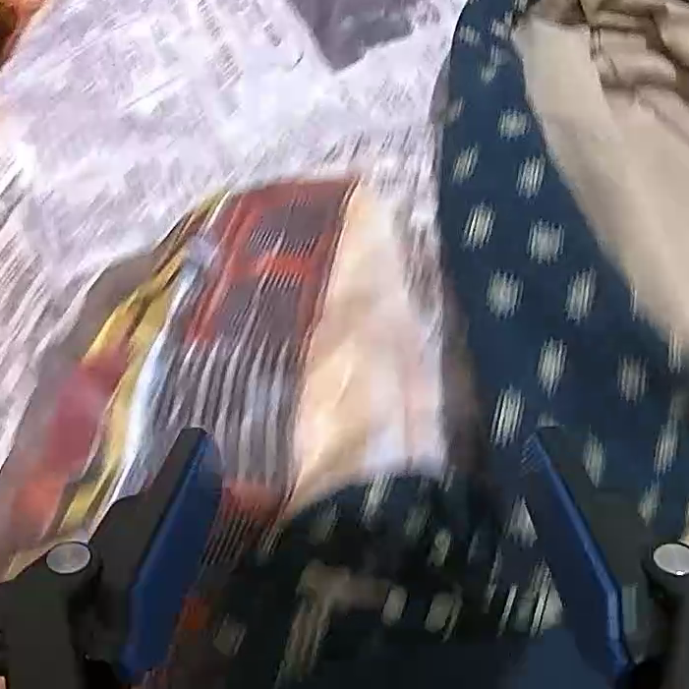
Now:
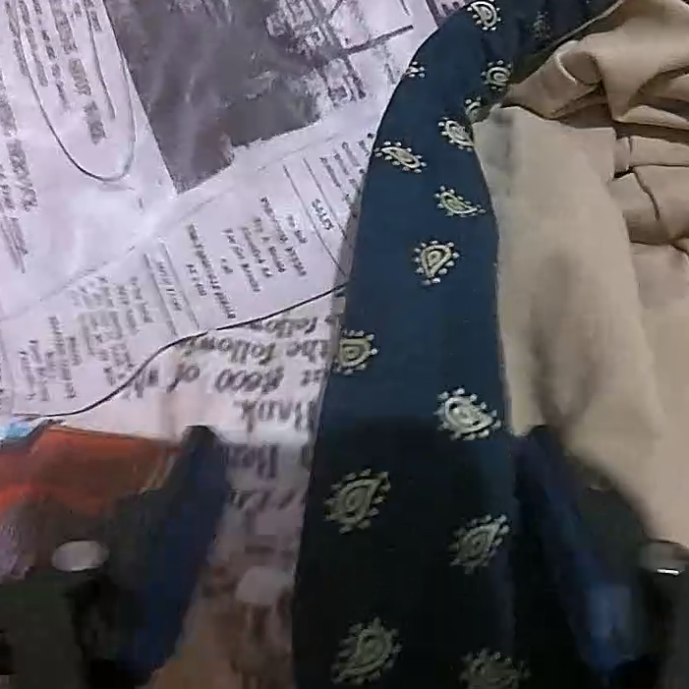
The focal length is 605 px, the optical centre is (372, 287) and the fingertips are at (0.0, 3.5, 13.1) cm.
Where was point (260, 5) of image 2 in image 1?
out of view
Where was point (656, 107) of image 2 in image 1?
[612, 13]
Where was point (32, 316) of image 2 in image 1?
[249, 137]
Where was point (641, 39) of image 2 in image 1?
out of view
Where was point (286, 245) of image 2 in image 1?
[405, 94]
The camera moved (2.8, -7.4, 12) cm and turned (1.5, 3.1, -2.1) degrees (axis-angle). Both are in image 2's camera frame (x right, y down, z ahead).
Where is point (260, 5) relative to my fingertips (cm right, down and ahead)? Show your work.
Match in image 1: out of view, so can't triangulate
Depth by eye ~ 19.5 cm
Right of the camera ~ -3.9 cm
Down from the camera ~ -10.0 cm
Offset = (right, down, depth) - fingertips = (-3.9, -10.0, 19.5) - (0.0, 3.5, 13.1) = (-3.9, -13.5, 6.4) cm
Would the fingertips close on that exact spot? no
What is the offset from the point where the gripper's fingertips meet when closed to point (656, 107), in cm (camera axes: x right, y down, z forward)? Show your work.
Match in image 1: (612, 13)
Lens distortion: too large to triangulate
Depth by eye ~ 14.8 cm
Right of the camera ~ 7.8 cm
Down from the camera ~ -4.9 cm
Offset = (right, down, depth) - fingertips = (7.8, -4.9, 14.8) - (0.0, 3.5, 13.1) = (7.8, -8.4, 1.7) cm
Would the fingertips close on that exact spot? no
